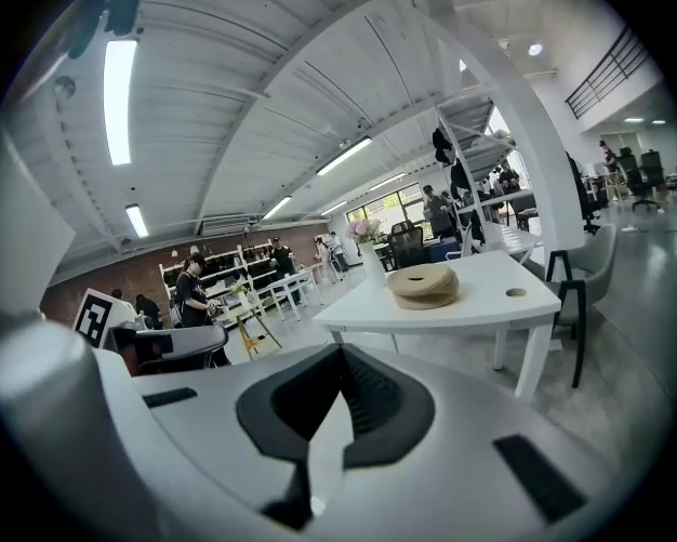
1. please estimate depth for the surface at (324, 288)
Approx. 4.86 m.
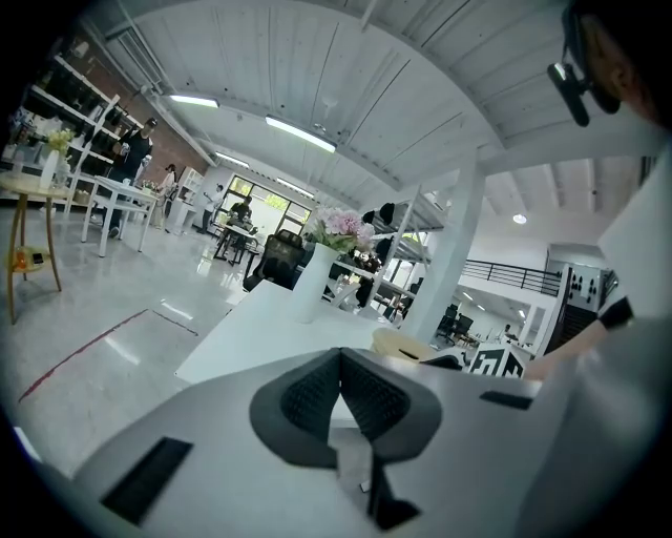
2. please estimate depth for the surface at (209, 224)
Approx. 4.17 m.
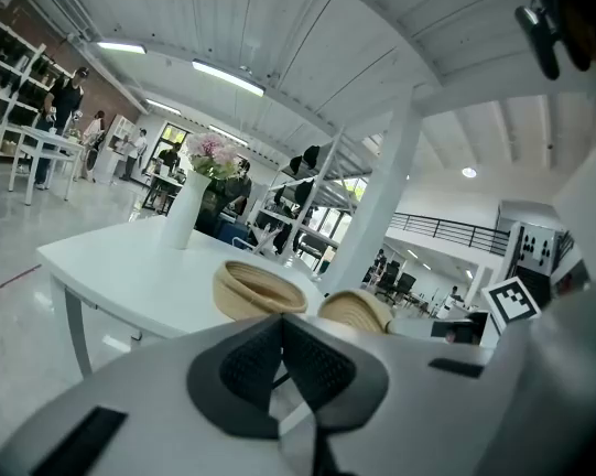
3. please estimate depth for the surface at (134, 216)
Approx. 2.03 m.
